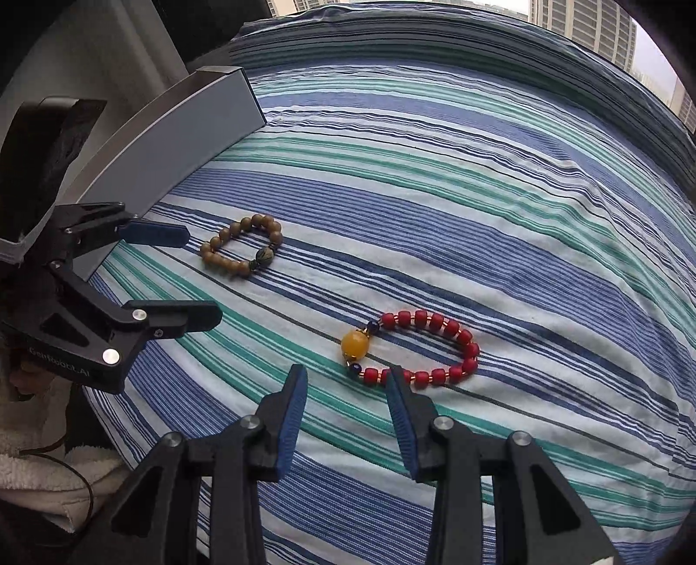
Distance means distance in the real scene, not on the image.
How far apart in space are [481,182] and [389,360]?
0.172 m

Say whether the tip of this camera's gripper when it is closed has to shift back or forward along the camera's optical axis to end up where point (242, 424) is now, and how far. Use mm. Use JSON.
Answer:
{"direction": "back", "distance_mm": 56}

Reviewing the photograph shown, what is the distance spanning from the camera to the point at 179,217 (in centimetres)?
25.6

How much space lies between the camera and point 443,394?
0.459 ft

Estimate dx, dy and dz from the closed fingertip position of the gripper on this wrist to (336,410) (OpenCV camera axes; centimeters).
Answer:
(-0.5, 2.9, 1.9)

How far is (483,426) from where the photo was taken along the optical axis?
12.7 centimetres

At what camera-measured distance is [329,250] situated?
0.631ft

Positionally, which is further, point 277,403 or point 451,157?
point 451,157

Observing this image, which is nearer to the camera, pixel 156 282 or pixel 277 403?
pixel 277 403

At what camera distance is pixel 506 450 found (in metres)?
0.064

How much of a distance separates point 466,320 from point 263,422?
13.1cm

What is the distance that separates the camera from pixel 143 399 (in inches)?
6.86

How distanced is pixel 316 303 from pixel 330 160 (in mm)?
153

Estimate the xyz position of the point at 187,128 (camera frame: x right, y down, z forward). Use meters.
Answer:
(-0.193, -0.212, 0.238)

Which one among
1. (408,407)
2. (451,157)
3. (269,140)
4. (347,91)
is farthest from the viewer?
(347,91)

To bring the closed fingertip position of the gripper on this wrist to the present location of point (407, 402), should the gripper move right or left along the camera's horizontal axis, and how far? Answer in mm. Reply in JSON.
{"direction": "right", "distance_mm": 22}

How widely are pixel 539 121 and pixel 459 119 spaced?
12.9 cm

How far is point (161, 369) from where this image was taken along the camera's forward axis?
7.19 inches

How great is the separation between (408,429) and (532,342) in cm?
11.6

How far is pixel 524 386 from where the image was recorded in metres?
0.129

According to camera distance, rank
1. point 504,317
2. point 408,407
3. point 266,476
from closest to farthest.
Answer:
point 266,476 < point 408,407 < point 504,317

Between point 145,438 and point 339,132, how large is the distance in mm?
362

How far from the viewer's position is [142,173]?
23.9cm

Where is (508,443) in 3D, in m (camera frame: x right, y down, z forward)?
(0.053, 0.046, 0.064)

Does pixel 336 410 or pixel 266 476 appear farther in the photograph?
pixel 336 410

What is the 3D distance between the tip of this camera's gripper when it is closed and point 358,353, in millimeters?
24

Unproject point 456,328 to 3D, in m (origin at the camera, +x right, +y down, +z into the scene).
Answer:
(0.067, 0.017, 0.148)
